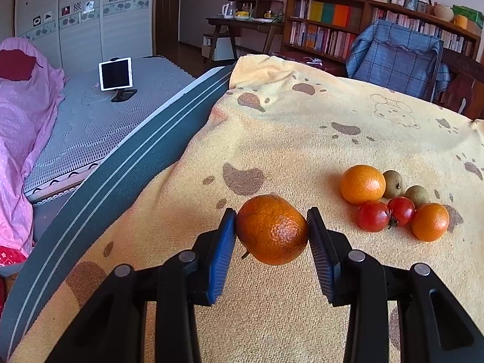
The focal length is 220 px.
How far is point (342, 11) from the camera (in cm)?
144.8
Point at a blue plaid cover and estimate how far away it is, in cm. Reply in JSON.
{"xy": [392, 56], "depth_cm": 109.9}
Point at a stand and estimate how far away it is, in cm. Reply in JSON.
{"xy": [123, 94], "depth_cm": 108.0}
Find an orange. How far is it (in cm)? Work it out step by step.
Position in the image: (272, 230)
Endpoints: (249, 252), (293, 206)
Size in the image = sqrt((293 - 249)**2 + (252 - 206)**2) = 64 px
Real size ~ 3.2 cm
Distance = focal length * real size / size in the image = 220 * 3.2 / 64 = 11.0 cm
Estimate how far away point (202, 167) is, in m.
0.199
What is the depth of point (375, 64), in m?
1.191
